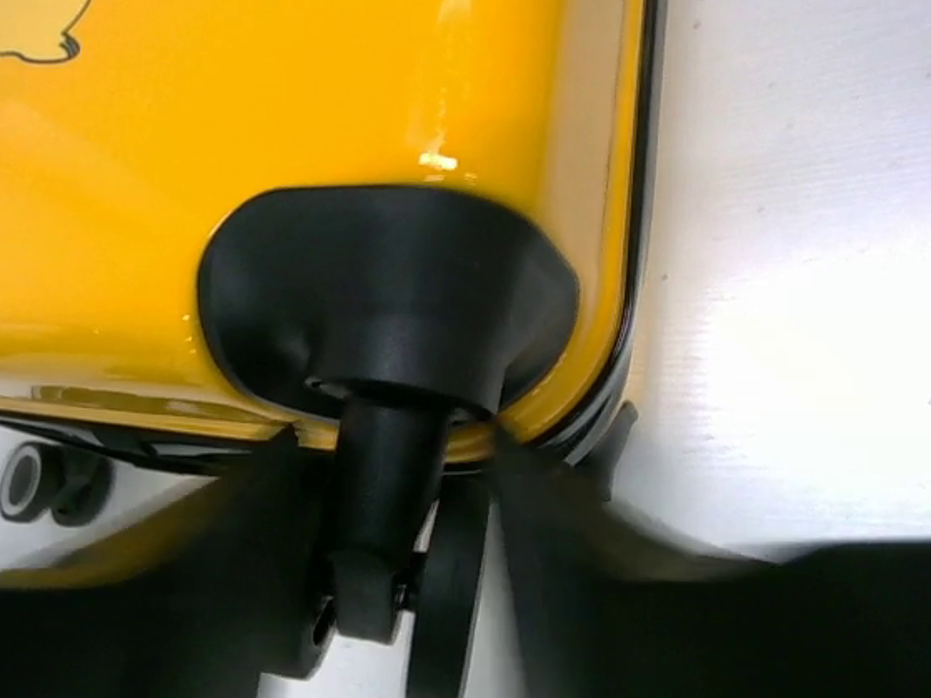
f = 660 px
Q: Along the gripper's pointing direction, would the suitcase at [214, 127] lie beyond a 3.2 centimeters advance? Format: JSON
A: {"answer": true}
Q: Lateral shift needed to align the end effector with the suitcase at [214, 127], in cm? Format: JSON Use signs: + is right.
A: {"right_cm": -4.8}
